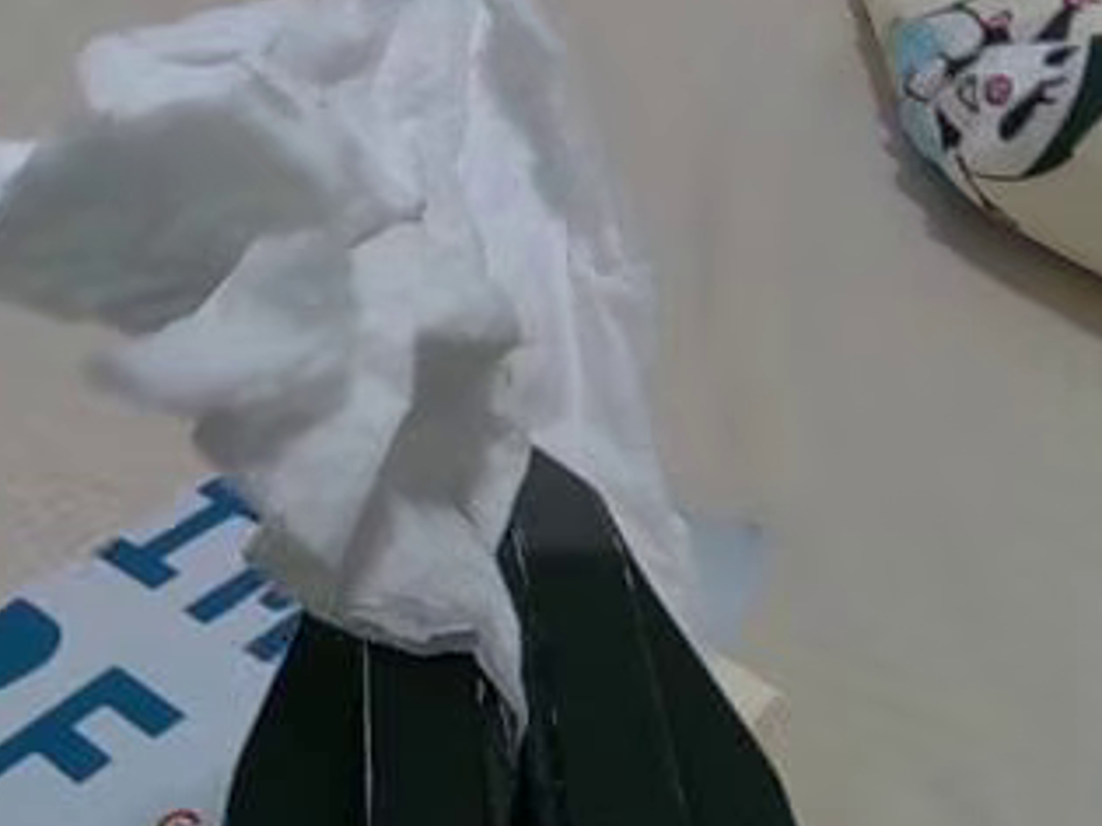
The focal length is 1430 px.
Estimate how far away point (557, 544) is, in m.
0.081
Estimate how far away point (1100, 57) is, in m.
0.423
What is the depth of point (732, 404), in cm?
39.9
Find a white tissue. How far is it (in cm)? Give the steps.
Pixel: (330, 201)
Edge pixels: (126, 33), (365, 631)
Apparent size = sqrt((365 - 126)^2 + (631 - 33)^2) = 644 px
Physical size ≈ 3.5 cm
Depth = focal length * physical size / apparent size = 1430 * 3.5 / 644 = 7.8 cm
